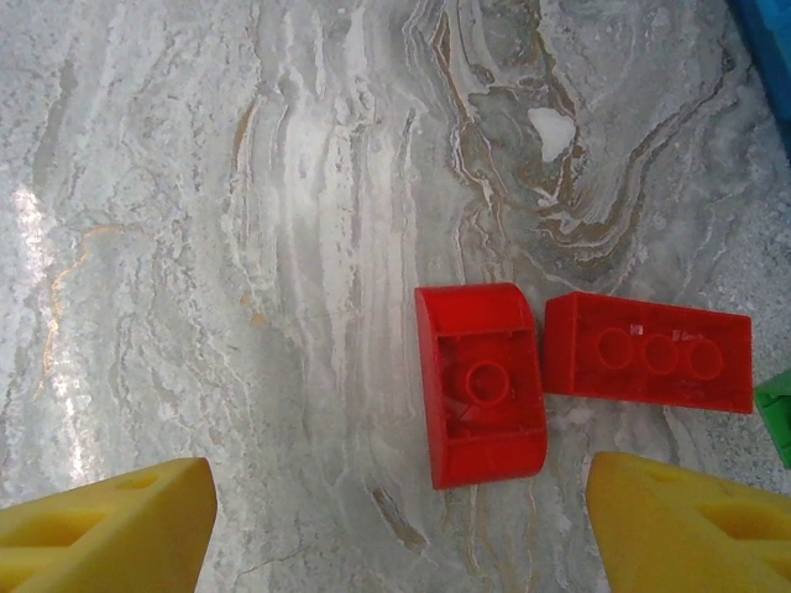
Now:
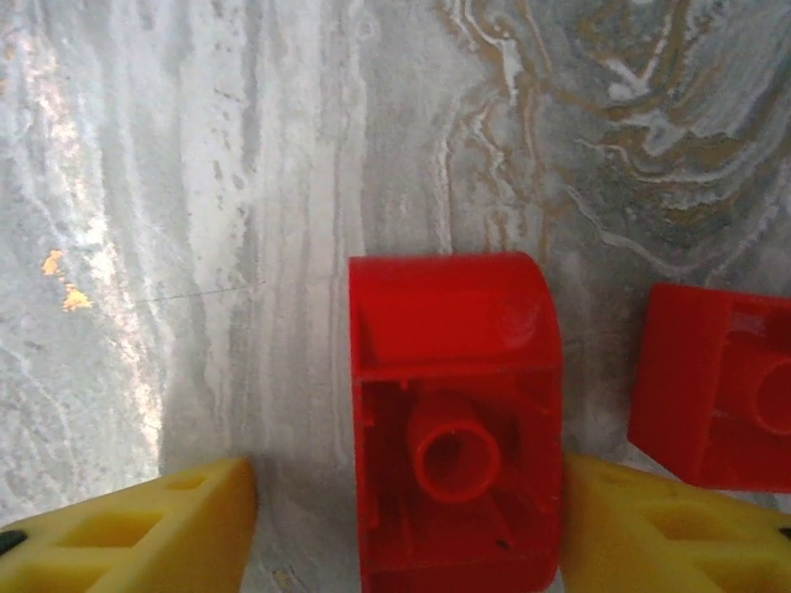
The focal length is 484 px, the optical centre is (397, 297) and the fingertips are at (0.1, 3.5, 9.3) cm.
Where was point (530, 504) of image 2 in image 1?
[527, 405]
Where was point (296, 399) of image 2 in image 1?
[384, 375]
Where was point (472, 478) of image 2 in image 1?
[496, 393]
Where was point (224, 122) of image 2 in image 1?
[342, 222]
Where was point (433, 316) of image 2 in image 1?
[467, 307]
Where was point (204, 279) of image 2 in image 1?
[331, 306]
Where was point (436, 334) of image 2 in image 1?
[470, 315]
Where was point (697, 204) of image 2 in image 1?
[593, 258]
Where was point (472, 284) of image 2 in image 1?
[484, 293]
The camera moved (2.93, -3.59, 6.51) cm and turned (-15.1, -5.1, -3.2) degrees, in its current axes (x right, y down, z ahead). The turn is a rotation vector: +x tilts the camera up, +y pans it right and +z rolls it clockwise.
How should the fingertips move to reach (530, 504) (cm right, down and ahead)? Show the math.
Same point in image 1: (527, 405)
Lens distortion: small
Corrected for the turn = (527, 405) rotated by (15.1, 5.1, 3.2) degrees = (568, 285)
Shift in y = 285 - 504 = -219 px
Pixels from centre = 285 - 297 = -12 px
Depth = (focal length × move down - pixels from centre × move ahead) / shift = (484 × (-3.59) - (-12) × 6.51) / (-219) = (-1737.56 - (-78.12)) / (-219) = -1659.44 / (-219) = 7.6 cm
Right of the camera = (x - centre x) × depth / focal length = (530 - 397) × 7.6 / 484 = 2.1 cm
Down from the camera = (y - centre y) × depth / focal length = (504 - 297) × 7.6 / 484 = 3.3 cm
Offset = (right, down, depth) - fingertips = (2.1, 3.3, 7.6) - (0.1, 3.5, 9.3) = (2.0, -0.2, -1.7) cm
Between the fingers? maybe
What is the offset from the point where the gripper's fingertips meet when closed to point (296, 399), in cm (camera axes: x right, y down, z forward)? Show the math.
Same point in image 1: (384, 375)
Lens distortion: small
Corrected for the turn = (384, 375) rotated by (15.1, 5.1, 3.2) degrees = (427, 247)
Shift in y = 247 - 399 = -152 px
Pixels from centre = 247 - 297 = -50 px
Depth = (focal length × move down - pixels from centre × move ahead) / shift = (484 × (-3.59) - (-50) × 6.51) / (-152) = (-1737.56 - (-325.5)) / (-152) = -1412.06 / (-152) = 9.3 cm
Right of the camera = (x - centre x) × depth / focal length = (296 - 397) × 9.3 / 484 = -1.9 cm
Down from the camera = (y - centre y) × depth / focal length = (399 - 297) × 9.3 / 484 = 2.0 cm
Offset = (right, down, depth) - fingertips = (-1.9, 2.0, 9.3) - (0.1, 3.5, 9.3) = (-2.0, -1.5, 0.0) cm
Between the fingers? maybe
